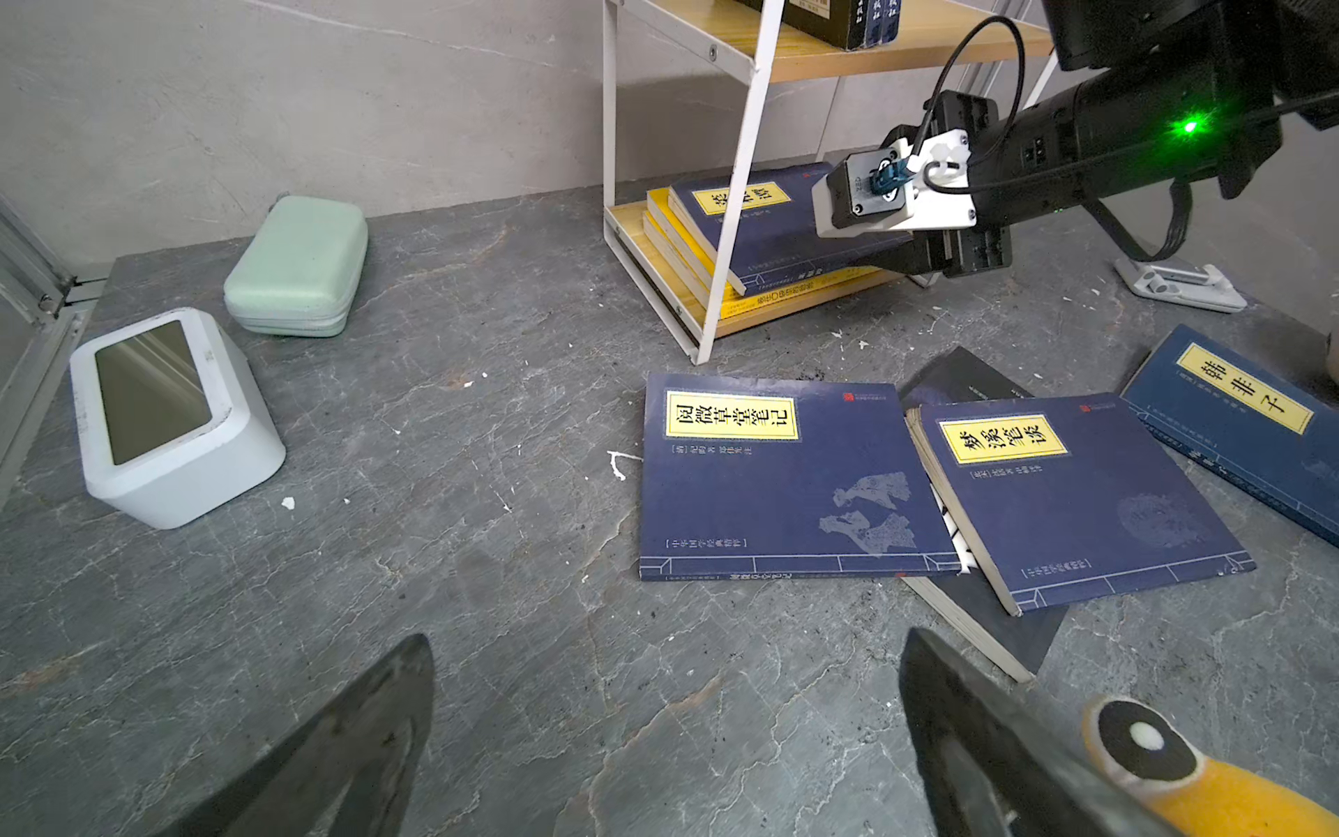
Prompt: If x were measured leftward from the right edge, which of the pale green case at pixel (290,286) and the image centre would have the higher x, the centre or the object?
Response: the object

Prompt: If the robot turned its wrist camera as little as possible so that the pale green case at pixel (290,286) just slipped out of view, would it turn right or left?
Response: right

